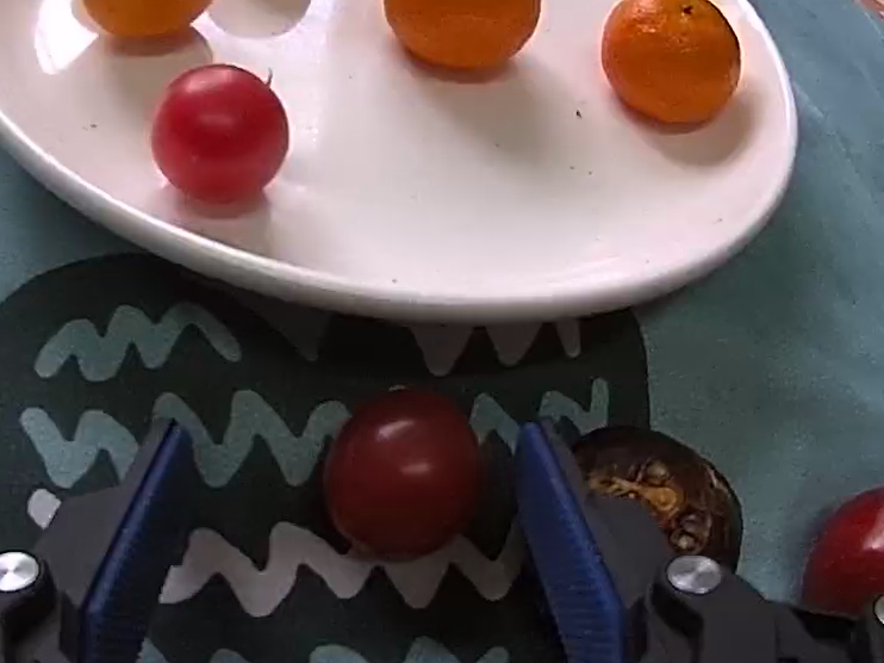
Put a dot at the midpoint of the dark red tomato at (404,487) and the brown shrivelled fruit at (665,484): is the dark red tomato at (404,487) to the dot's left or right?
left

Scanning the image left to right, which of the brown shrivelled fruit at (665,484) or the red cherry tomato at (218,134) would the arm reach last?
the brown shrivelled fruit

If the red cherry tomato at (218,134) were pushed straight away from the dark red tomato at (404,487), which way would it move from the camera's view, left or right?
left

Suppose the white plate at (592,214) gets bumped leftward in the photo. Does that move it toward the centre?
yes

